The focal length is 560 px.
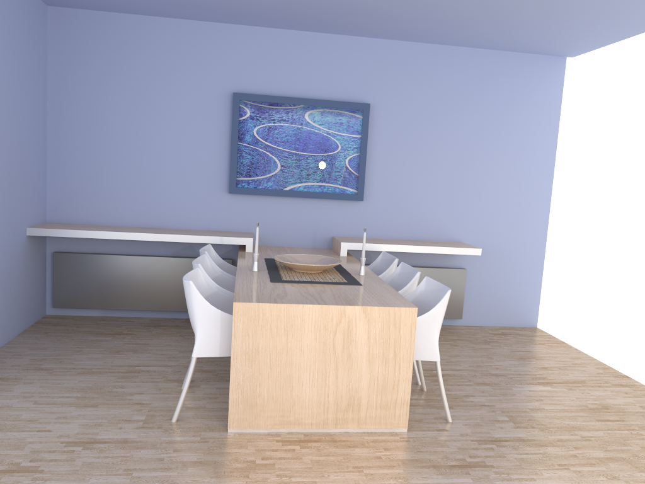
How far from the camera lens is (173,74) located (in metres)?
4.97

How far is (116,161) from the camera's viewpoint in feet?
16.4

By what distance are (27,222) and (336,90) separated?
289cm

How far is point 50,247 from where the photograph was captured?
5.01 meters

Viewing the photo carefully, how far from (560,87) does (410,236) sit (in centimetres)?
207

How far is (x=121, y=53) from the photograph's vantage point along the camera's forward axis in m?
4.89

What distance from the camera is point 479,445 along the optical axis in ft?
9.99

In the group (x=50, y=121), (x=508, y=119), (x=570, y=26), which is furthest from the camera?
(x=508, y=119)

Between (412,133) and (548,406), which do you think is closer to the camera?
(548,406)

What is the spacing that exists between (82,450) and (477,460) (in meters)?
1.98

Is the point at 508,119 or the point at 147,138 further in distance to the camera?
the point at 508,119

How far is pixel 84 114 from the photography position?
16.1ft

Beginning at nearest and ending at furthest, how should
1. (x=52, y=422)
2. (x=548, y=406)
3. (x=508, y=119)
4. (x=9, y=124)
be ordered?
(x=52, y=422)
(x=548, y=406)
(x=9, y=124)
(x=508, y=119)

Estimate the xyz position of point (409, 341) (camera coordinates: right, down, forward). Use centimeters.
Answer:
(48, 55, 309)

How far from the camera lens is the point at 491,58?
5.33m

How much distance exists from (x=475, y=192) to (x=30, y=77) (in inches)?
160

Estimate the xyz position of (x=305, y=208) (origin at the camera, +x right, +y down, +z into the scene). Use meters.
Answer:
(-0.16, -0.31, 5.27)

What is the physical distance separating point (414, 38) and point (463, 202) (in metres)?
1.61

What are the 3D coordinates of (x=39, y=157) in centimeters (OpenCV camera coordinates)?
(-240, -71, 473)

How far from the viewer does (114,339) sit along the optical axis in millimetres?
4473

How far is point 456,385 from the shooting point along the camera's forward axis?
3.94m

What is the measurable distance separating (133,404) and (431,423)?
69.5 inches

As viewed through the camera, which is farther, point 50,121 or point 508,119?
point 508,119
